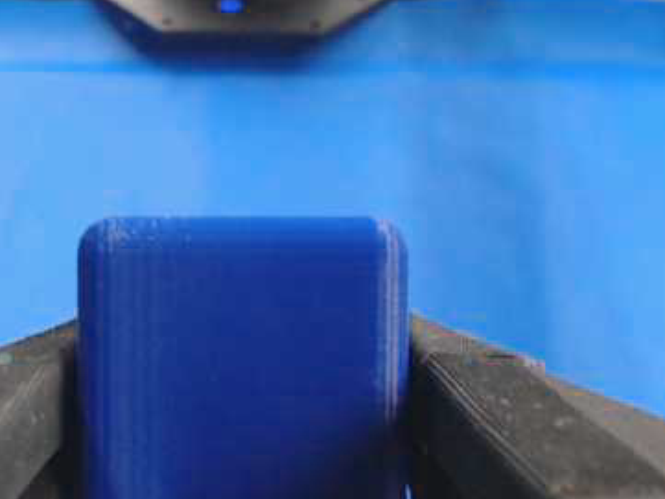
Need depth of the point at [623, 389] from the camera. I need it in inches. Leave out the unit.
19.9
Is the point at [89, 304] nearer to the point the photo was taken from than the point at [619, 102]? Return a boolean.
True
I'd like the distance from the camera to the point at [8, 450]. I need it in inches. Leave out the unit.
4.5
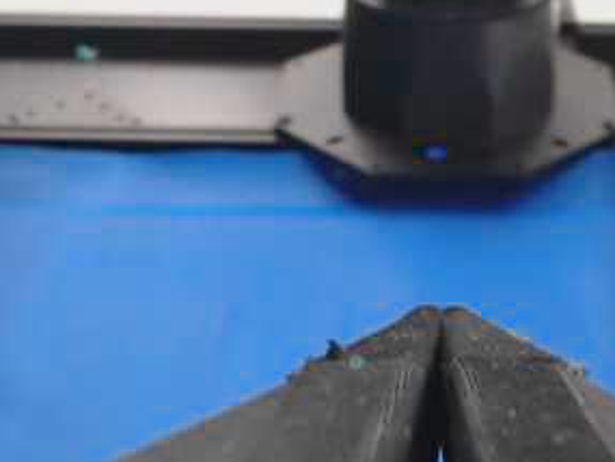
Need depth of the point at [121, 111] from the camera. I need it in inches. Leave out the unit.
34.6
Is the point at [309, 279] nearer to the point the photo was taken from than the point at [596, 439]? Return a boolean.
False
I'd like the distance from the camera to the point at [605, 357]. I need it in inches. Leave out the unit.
25.1
